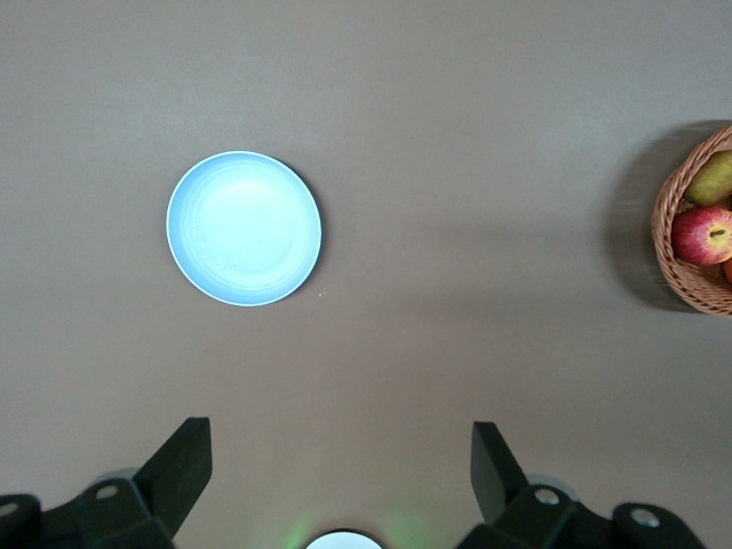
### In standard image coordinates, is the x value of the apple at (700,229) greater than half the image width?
yes

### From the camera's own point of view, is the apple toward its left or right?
right

